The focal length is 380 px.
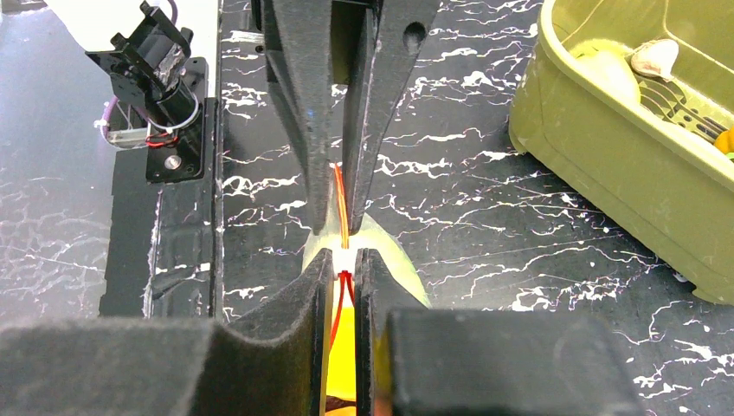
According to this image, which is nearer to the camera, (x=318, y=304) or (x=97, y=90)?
(x=318, y=304)

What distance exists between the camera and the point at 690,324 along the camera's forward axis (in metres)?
0.395

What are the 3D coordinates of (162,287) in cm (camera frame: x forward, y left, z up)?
(41.2, 22.7, -8.3)

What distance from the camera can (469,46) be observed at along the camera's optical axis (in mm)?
553

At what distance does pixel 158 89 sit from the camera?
396 mm

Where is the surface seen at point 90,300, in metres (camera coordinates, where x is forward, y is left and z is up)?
(0.406, 0.303, -0.097)

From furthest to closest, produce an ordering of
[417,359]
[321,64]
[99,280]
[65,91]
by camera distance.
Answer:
[65,91], [99,280], [321,64], [417,359]

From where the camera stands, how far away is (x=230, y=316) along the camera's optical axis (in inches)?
15.74

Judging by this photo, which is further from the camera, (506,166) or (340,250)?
(506,166)

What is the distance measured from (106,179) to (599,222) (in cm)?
60.6

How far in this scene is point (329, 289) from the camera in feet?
0.385

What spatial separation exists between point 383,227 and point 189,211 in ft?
0.765

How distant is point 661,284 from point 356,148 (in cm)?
43.6

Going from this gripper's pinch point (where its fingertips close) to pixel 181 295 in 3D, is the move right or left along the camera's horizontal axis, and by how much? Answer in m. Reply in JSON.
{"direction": "left", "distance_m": 0.196}

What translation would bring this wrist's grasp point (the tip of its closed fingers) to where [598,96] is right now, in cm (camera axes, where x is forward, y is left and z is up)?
(16.7, -20.5, 11.5)

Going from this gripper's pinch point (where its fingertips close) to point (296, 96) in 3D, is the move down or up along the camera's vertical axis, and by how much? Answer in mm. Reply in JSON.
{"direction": "up", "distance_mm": 58}

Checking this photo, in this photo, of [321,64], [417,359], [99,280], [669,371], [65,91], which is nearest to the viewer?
[417,359]

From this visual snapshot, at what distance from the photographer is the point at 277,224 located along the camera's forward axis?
44.2cm

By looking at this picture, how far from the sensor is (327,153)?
14.2 cm

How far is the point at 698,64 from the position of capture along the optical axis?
1.552ft

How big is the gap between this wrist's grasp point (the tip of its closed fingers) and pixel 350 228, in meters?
0.011

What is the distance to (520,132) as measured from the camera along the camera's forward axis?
1.464ft

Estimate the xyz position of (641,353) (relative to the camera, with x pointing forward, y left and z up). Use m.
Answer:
(0.384, -0.284, -0.146)

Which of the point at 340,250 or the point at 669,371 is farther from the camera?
the point at 669,371

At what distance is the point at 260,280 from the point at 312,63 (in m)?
0.329

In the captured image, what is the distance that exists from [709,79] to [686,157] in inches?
11.27

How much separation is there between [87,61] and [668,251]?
0.787 meters
